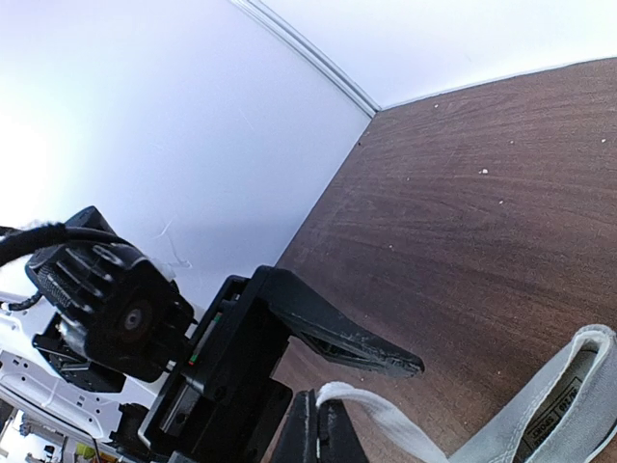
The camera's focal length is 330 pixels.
Is it pixel 458,60 or pixel 235,228 that's farther from the camera?
Answer:
Pixel 235,228.
Give me the depth of pixel 363,85. Give it in inches. Roughly is fine.
Answer:
About 26 inches.
Camera distance of pixel 307,27? Give it in inches. Roughly is fine.
Answer:
About 23 inches.
Say how far pixel 363,85 is from pixel 485,302. Give it in inches. Roughly is fine.
Answer:
About 22 inches.
In this picture, how far from the camera is pixel 485,302? Give it in inches. Roughly is fine.
Answer:
About 10 inches.
